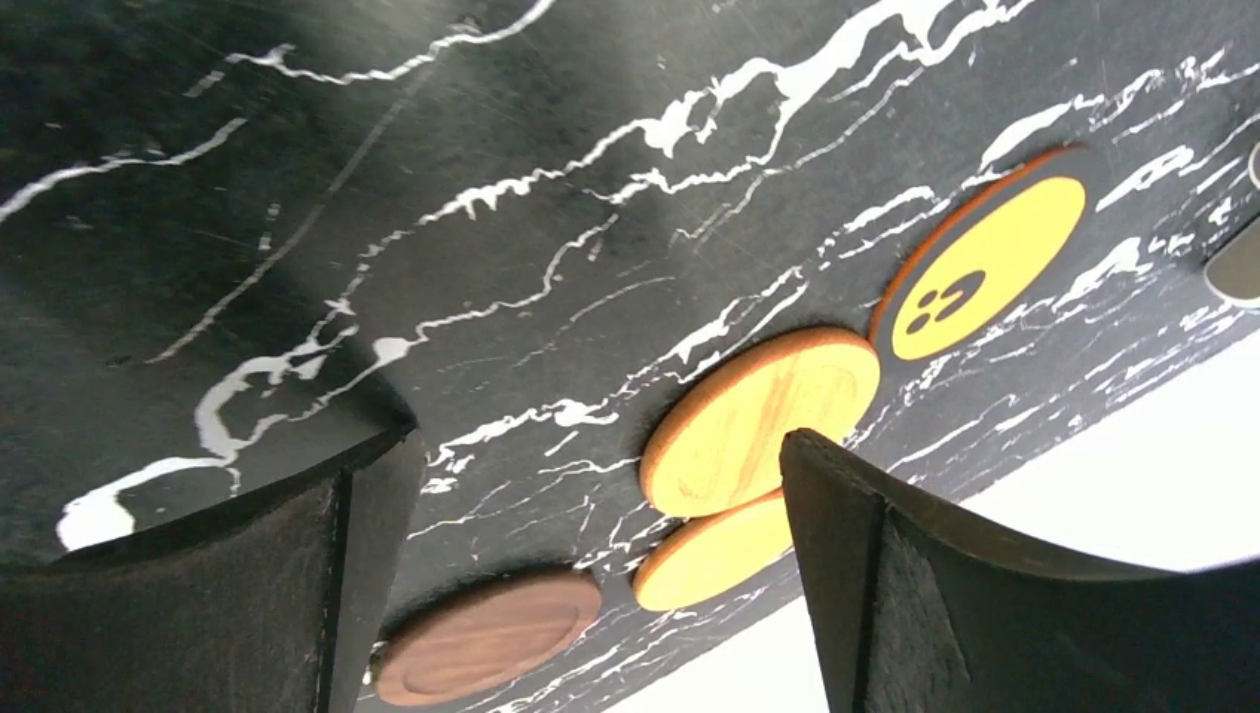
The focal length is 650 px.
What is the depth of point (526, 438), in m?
0.172
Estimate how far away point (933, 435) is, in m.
0.319
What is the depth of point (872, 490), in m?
0.100
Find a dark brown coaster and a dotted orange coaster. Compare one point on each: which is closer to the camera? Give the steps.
Dark brown coaster: at (486, 637), depth ≈ 24.0 cm
Dotted orange coaster: at (993, 268), depth ≈ 21.1 cm
Comparison: 21.1 < 24.0
Closer to the camera: dotted orange coaster
